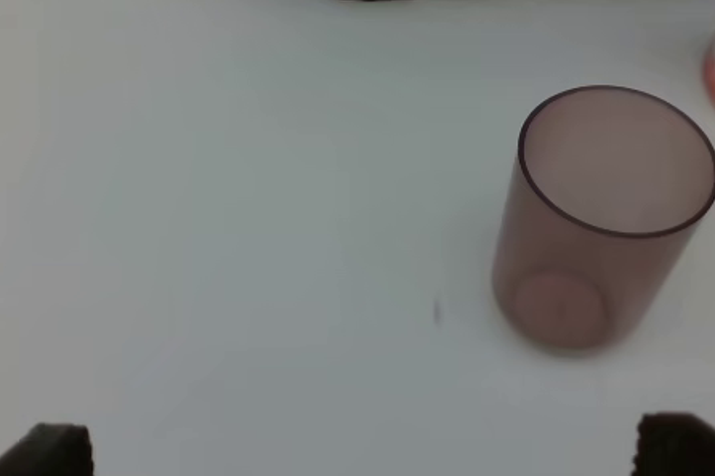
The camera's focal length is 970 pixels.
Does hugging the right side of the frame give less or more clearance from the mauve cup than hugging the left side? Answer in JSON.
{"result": "less"}

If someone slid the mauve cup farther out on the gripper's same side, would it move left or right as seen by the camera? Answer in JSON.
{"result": "right"}

